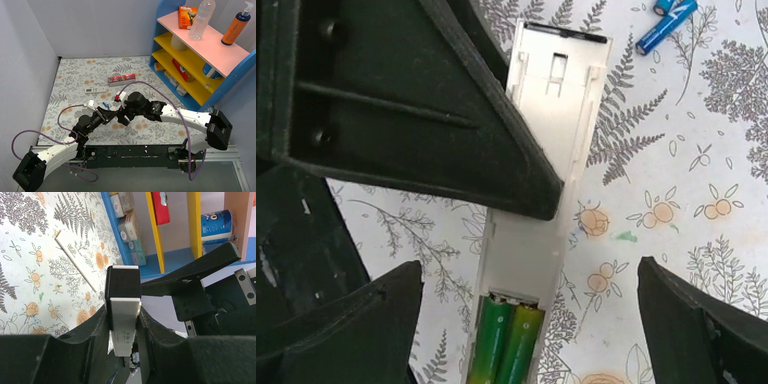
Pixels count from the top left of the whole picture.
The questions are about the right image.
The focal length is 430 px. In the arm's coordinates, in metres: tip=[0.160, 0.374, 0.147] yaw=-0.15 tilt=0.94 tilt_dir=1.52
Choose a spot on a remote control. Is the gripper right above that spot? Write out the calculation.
Remote control: pixel (553, 103)
Going straight down, the gripper lands at: (529, 271)
Error right in the image ≈ 0.010 m
Error up in the image ≈ 0.051 m
Image right, in the arm's axes = (cos(yaw), sin(yaw)) = (cos(-0.15), sin(-0.15)) = (0.989, -0.149)
Image up, in the arm's axes = (-sin(yaw), cos(yaw)) = (0.149, 0.989)
Move = error right · image right + error up · image up = 0.010 · (0.989, -0.149) + 0.051 · (0.149, 0.989) = (0.017, 0.049) m
Target = tip + move = (0.160, 0.374) + (0.017, 0.049) = (0.177, 0.423) m
Length of the move = √(0.017² + 0.049²) = 0.052 m
Lined up (within 0.02 m)? 0.052 ≥ 0.02, so no
